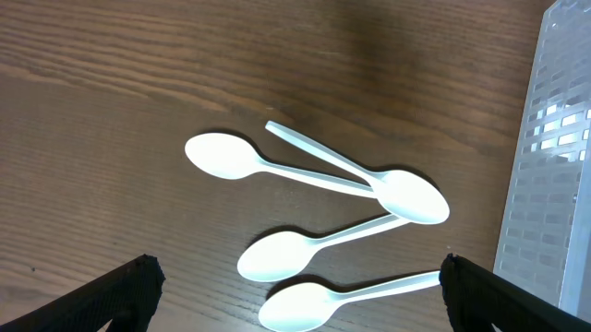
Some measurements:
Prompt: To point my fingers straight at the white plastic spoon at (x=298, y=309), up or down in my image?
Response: down

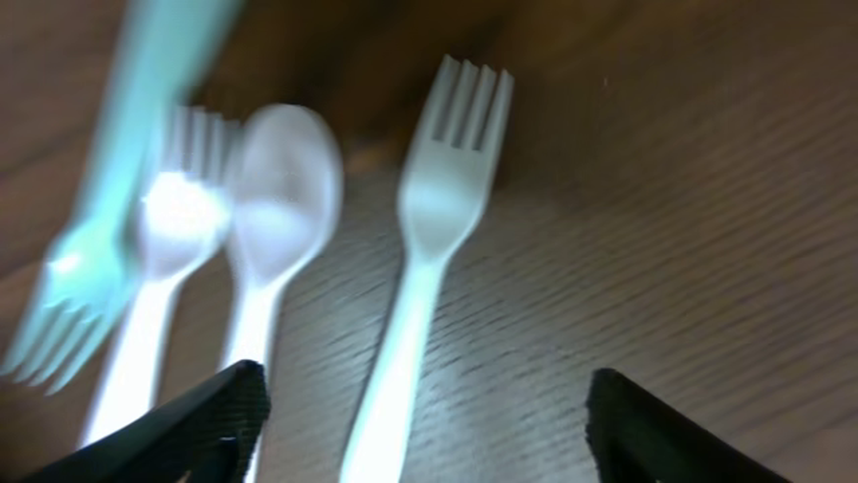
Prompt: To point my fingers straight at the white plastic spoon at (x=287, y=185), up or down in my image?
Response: up

